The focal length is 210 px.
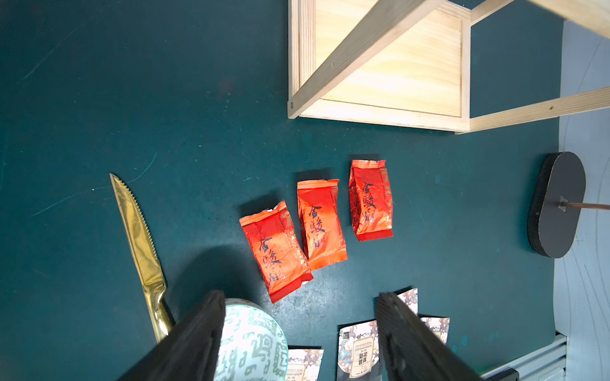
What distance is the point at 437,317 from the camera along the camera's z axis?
0.36 meters

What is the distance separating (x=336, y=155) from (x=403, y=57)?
161 mm

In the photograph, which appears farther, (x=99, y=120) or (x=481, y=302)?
(x=481, y=302)

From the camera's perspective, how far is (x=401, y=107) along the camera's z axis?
29.8cm

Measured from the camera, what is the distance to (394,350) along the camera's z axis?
85mm

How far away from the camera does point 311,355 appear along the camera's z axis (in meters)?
0.28

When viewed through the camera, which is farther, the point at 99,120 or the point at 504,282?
the point at 504,282

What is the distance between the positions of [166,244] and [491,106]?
0.56 m

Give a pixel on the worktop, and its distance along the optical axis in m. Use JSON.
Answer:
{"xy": [131, 98], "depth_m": 0.208}

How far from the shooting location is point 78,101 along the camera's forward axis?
19.4 cm

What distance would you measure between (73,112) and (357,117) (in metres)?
0.29

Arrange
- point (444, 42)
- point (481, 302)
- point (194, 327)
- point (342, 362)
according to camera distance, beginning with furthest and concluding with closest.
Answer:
point (481, 302), point (444, 42), point (342, 362), point (194, 327)

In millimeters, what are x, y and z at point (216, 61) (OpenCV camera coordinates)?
(-93, -126, 233)

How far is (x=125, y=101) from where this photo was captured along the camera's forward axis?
8.12 inches

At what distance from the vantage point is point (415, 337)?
0.07 m

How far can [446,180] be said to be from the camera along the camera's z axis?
361 millimetres

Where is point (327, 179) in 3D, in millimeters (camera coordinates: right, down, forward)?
(34, -6, 284)

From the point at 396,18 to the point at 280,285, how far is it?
23.7 cm
